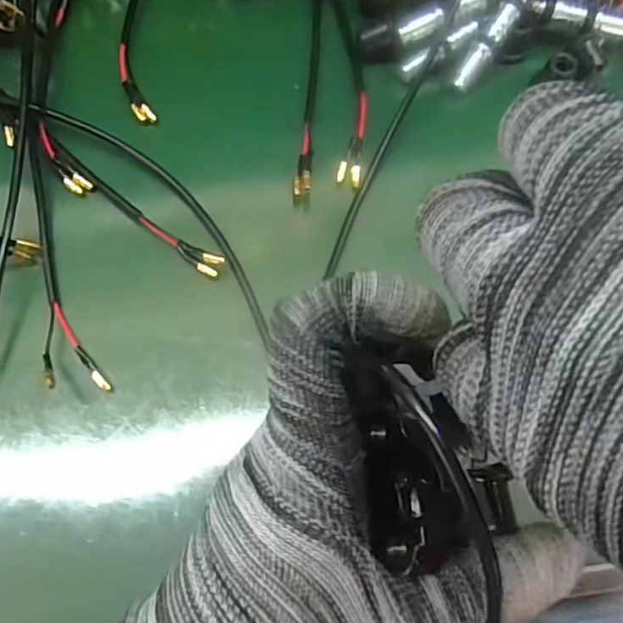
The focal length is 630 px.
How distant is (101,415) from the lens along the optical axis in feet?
0.824

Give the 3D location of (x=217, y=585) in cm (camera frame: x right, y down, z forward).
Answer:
(-2.5, 7.4, 16.7)

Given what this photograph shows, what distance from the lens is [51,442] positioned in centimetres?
24.3

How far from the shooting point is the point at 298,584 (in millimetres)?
158

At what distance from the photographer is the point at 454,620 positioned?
0.159 m

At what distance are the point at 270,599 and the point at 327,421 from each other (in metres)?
0.047

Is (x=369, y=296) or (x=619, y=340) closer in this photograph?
(x=619, y=340)

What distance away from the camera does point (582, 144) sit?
4.19 inches

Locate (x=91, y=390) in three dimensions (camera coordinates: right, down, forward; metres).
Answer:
(-0.090, 0.032, 0.255)

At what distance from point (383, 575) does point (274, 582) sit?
29 millimetres

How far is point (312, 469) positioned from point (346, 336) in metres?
0.036

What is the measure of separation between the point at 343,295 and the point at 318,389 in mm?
25

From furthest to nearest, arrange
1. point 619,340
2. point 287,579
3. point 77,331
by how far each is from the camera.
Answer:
point 77,331 > point 287,579 > point 619,340

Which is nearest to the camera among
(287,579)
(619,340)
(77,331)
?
(619,340)

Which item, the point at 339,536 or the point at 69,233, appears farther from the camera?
the point at 69,233

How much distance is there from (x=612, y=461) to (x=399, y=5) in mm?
270

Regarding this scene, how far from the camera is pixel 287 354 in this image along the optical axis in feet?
0.540

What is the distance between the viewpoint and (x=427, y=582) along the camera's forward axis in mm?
163

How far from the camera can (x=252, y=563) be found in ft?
0.535

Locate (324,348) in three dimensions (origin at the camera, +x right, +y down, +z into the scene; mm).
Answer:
(3, 10, 165)

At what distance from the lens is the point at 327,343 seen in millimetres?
165

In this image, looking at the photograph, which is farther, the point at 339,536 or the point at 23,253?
the point at 23,253

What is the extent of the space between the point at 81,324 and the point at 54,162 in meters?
0.077
